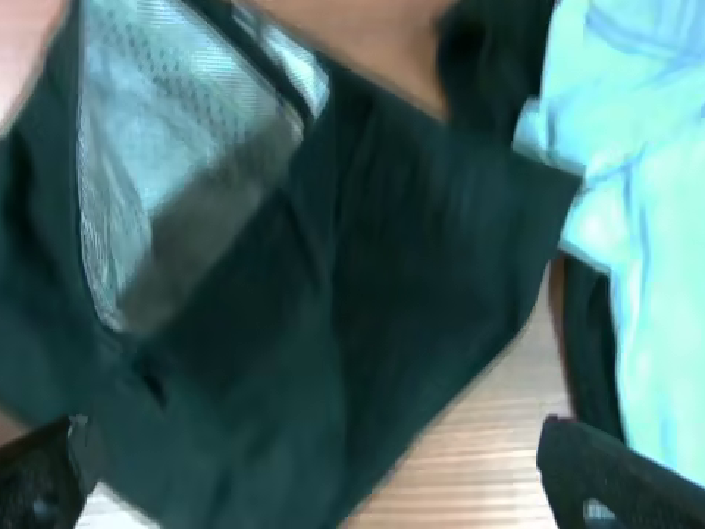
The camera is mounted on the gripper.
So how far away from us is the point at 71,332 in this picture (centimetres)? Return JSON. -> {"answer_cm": 25.5}
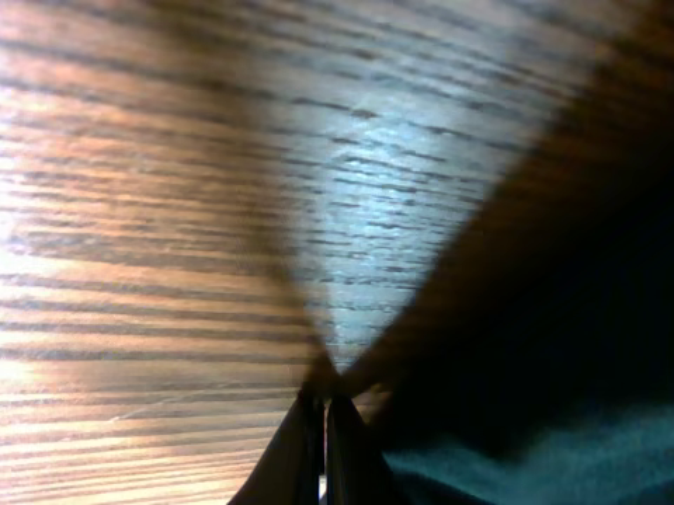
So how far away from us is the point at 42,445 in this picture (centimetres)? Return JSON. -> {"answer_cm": 8.4}
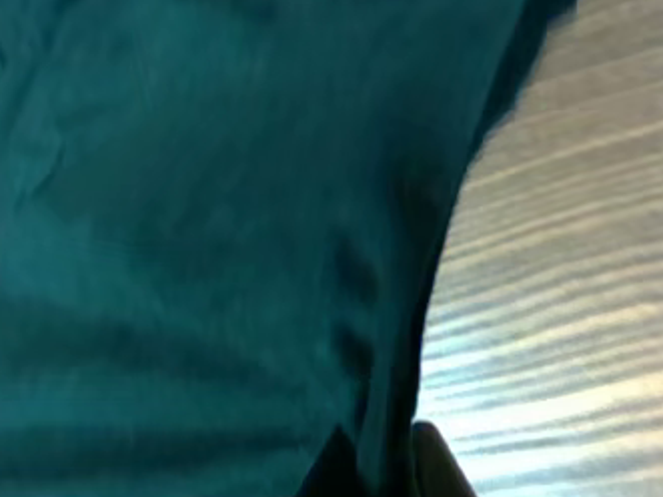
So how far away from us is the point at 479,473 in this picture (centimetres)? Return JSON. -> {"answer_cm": 31.7}
